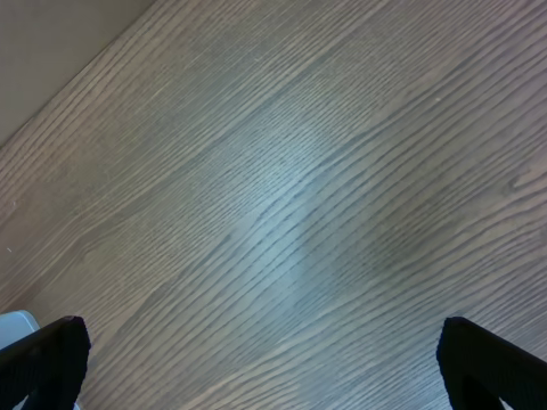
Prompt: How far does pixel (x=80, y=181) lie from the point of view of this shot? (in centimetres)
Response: 41.6 cm

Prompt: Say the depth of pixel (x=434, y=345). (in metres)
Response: 0.356 m

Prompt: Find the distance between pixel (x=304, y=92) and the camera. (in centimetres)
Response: 37.3 cm

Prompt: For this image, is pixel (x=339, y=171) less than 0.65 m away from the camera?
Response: yes

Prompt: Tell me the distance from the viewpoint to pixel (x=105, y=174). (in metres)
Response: 0.411 m

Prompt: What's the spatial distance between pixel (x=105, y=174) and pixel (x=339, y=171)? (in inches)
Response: 10.2 in

